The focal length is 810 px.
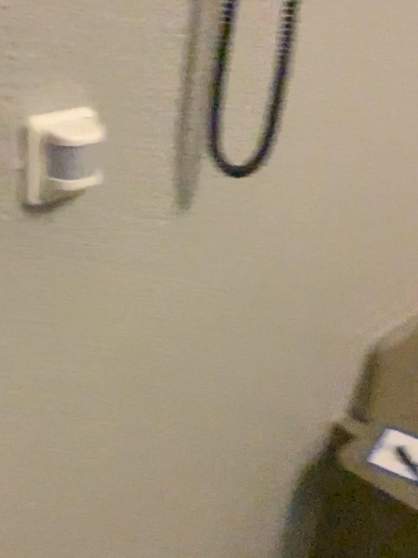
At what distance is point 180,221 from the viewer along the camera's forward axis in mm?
961

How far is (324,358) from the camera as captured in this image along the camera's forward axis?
147 centimetres

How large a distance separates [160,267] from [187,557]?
1.99ft

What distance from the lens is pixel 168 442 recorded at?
1140 millimetres

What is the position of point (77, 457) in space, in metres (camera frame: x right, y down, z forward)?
(-0.16, 0.22, 0.98)

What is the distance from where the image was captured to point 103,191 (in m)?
0.83

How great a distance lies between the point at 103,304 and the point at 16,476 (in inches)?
8.5

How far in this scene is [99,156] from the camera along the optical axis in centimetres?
77

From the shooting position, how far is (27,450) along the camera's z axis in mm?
892

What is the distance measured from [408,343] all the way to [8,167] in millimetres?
1231

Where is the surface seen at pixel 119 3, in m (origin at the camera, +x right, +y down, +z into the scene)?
(-0.08, -0.25, 0.75)

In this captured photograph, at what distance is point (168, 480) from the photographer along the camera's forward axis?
118 cm

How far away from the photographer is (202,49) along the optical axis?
0.88 m

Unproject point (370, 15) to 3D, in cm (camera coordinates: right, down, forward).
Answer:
(22, -36, 113)

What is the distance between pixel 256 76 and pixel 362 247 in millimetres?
526

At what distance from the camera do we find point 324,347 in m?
1.45

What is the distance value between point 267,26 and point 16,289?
0.43 metres
